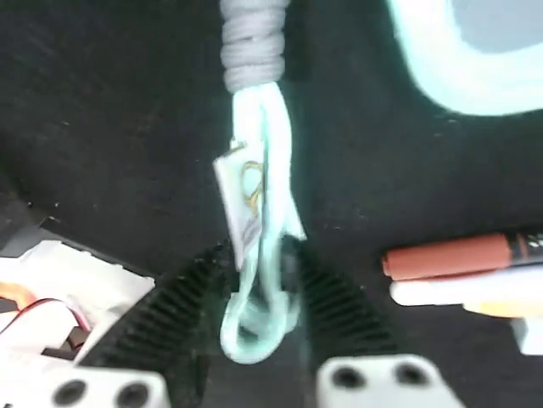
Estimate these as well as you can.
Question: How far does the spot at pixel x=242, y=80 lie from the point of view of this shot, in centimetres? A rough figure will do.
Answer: Approx. 11 cm

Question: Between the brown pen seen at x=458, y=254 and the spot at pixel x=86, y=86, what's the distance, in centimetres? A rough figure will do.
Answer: Approx. 14 cm

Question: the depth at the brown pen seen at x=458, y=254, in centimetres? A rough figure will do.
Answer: Approx. 14 cm

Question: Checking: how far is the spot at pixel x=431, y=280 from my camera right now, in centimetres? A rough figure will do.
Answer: Approx. 15 cm

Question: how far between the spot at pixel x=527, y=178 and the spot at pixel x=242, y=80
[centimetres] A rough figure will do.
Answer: Approx. 10 cm

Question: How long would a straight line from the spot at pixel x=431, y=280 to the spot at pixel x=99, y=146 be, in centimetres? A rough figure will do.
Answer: Approx. 13 cm

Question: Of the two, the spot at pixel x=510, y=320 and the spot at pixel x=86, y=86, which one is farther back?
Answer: The spot at pixel x=510, y=320

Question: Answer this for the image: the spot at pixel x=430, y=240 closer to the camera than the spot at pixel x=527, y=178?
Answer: No

